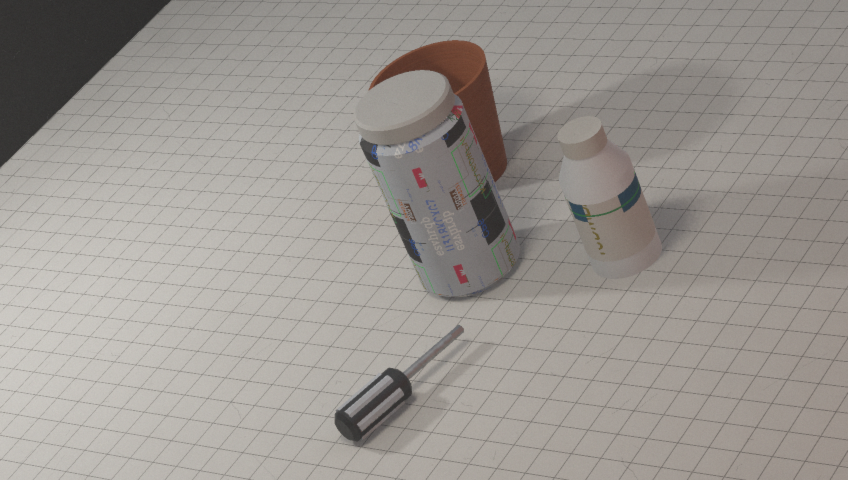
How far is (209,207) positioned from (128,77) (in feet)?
0.890

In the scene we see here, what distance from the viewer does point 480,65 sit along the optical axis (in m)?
1.731

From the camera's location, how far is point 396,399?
1576 mm

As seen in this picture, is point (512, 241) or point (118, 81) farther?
point (118, 81)

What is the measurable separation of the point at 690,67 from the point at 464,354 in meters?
0.327

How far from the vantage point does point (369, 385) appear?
1580 millimetres

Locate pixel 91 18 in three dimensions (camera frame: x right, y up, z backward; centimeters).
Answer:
(-29.0, 19.3, -213.1)

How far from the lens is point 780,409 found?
1.456 m

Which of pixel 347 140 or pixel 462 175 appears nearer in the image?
pixel 462 175

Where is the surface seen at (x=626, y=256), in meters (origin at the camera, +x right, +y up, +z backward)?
(0.133, -0.011, -1.609)

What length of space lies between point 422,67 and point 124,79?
16.35 inches

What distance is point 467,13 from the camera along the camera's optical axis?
1992 millimetres

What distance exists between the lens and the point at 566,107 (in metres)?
1.819

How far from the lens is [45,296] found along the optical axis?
1863 mm

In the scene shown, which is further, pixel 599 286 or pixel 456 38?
pixel 456 38

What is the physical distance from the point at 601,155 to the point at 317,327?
0.252 m

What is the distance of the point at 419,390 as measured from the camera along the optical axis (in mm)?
1598

